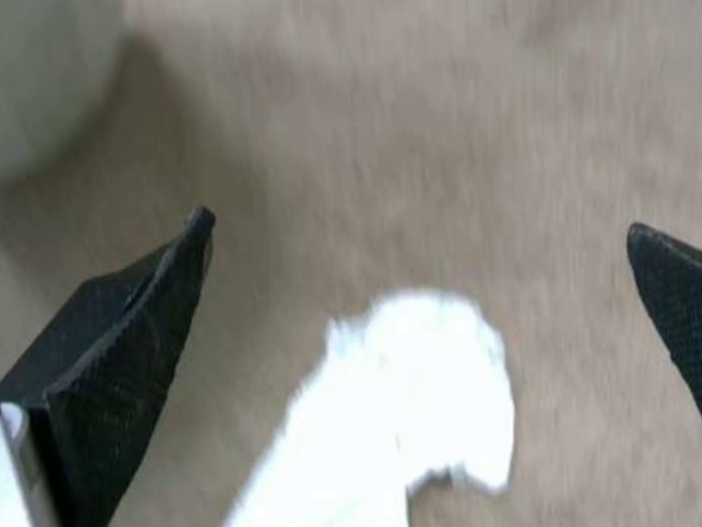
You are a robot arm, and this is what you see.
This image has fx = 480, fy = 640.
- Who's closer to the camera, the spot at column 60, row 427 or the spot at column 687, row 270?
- The spot at column 60, row 427.
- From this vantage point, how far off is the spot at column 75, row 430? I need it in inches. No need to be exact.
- Roughly 3 inches.
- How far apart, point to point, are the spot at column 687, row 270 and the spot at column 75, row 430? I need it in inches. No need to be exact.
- Roughly 4 inches.
